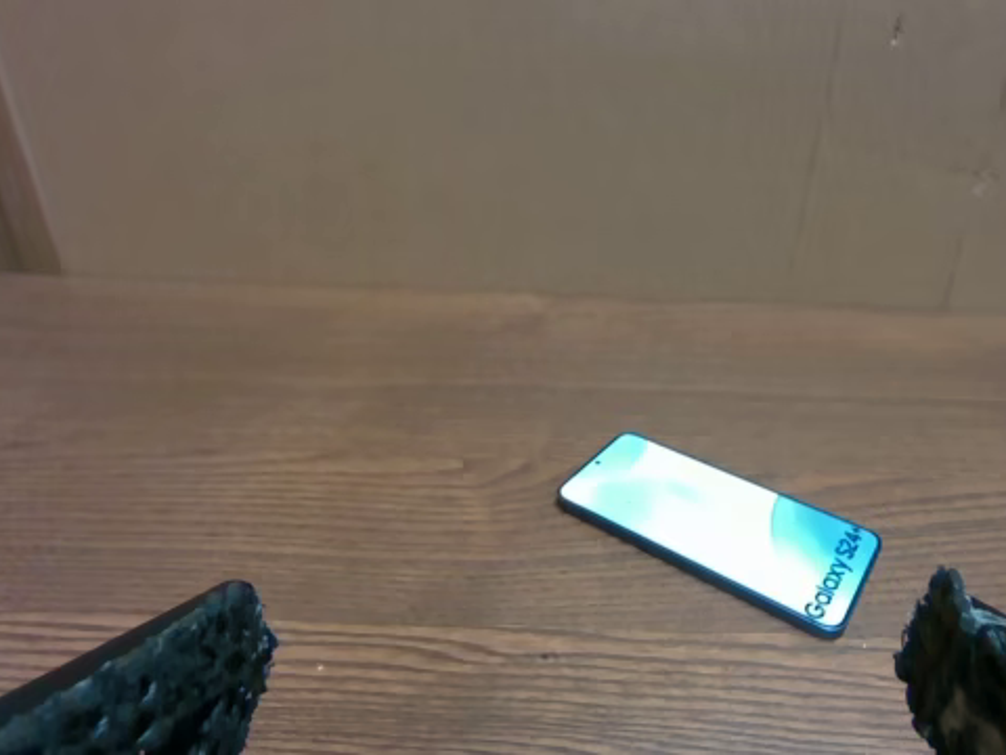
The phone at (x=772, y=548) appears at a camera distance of 33.9 centimeters.
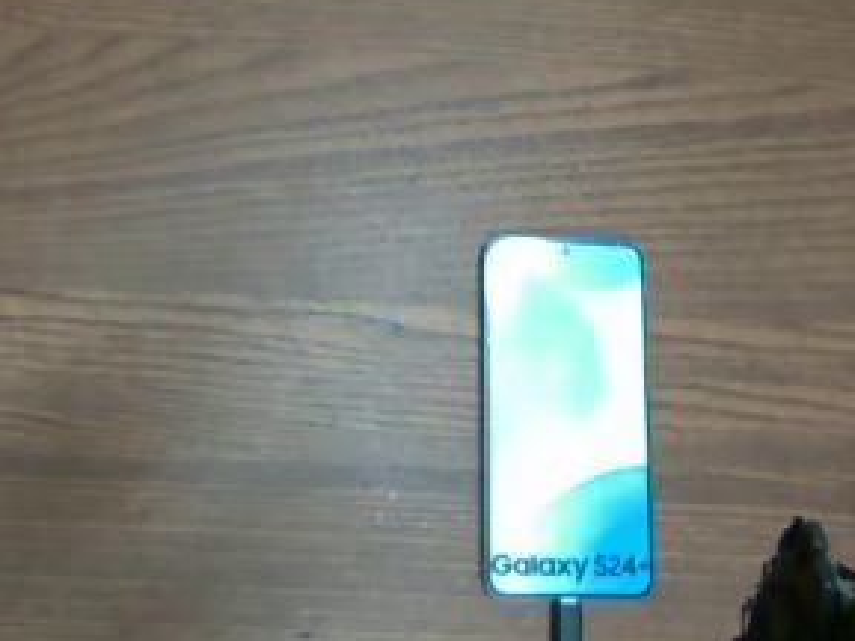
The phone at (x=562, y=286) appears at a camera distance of 44.2 centimeters.
